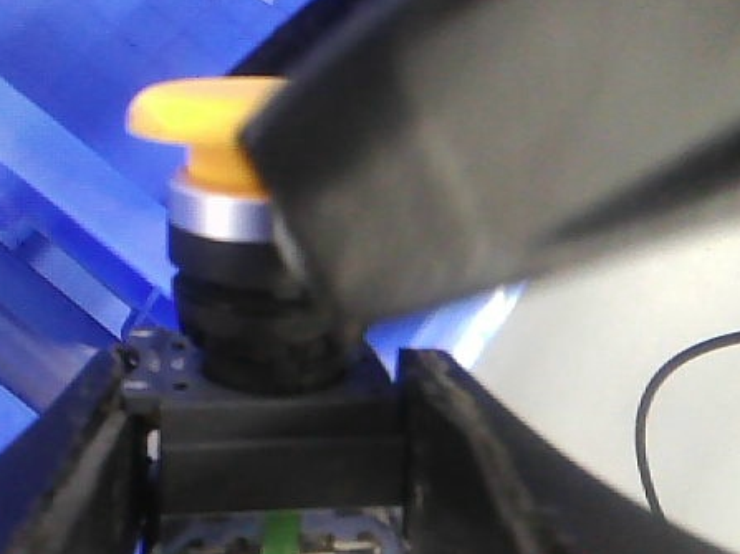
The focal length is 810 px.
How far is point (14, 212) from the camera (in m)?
0.209
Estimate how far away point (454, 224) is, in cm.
8.0
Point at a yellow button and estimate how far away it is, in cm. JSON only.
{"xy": [196, 113], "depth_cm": 9.9}
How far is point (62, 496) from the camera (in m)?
0.078
